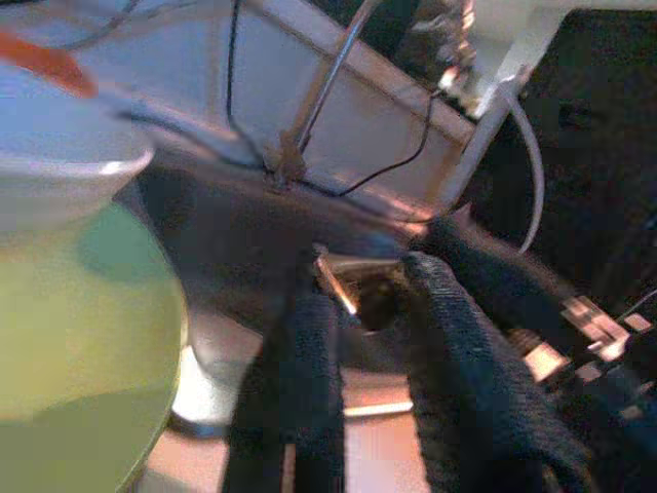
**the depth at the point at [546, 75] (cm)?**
63.9cm

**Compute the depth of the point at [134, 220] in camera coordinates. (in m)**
0.230m

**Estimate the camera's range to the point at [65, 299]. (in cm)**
16.1cm

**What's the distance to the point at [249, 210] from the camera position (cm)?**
53.0cm

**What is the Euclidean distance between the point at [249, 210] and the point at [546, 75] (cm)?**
50.2cm

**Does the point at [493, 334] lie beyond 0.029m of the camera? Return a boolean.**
True

